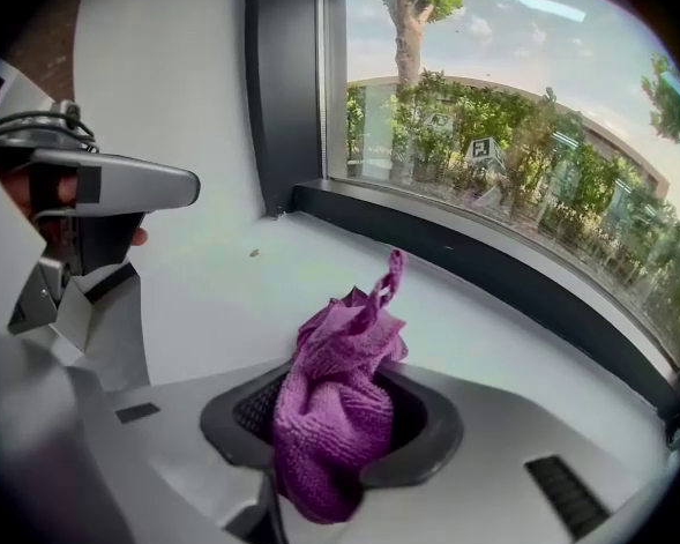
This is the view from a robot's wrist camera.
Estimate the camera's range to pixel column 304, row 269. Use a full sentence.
From where the picture was taken, pixel column 304, row 269 is about 0.197 metres away.
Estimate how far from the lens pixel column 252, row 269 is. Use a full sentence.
Relative to the camera, pixel column 252, row 269 sits at a depth of 0.197 metres.
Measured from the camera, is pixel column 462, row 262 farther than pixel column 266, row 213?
Nope
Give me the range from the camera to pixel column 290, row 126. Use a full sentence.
Pixel column 290, row 126 sits 0.224 metres from the camera.
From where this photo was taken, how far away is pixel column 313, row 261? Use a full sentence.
Measured from the camera, pixel column 313, row 261 is 0.207 metres away.
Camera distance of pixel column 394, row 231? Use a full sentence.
The depth at pixel column 394, row 231 is 0.211 metres.
